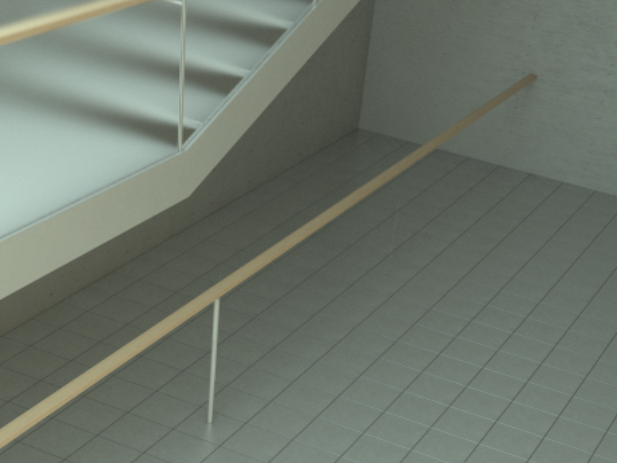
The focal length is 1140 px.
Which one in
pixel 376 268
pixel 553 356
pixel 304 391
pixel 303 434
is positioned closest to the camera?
pixel 303 434

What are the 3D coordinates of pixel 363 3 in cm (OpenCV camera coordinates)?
(50, -197, 1186)

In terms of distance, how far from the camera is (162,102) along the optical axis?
5.94 metres

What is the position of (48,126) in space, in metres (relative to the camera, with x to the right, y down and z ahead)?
(-1.08, -0.41, 5.15)

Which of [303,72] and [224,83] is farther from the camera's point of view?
[303,72]

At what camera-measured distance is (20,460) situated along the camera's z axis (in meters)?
6.35

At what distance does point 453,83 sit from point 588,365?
4403mm

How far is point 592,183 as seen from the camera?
11562 mm

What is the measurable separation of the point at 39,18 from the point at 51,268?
101cm

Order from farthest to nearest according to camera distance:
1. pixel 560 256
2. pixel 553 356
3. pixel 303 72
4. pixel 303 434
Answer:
pixel 303 72, pixel 560 256, pixel 553 356, pixel 303 434

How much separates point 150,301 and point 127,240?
69 centimetres

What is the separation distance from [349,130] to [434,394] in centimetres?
515

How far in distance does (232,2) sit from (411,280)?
3417 mm

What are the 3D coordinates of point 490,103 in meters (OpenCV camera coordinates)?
(1.53, -1.00, 10.55)

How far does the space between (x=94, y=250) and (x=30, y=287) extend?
2.45 ft

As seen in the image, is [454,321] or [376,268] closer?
[454,321]

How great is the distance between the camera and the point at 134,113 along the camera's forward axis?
5.73 metres

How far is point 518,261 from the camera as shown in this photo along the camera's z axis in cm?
979

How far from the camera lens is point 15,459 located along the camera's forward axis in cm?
636

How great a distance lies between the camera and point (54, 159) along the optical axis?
5221 millimetres

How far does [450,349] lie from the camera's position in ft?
26.9

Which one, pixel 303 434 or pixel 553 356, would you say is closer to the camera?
pixel 303 434

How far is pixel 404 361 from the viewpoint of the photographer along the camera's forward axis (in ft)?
26.1
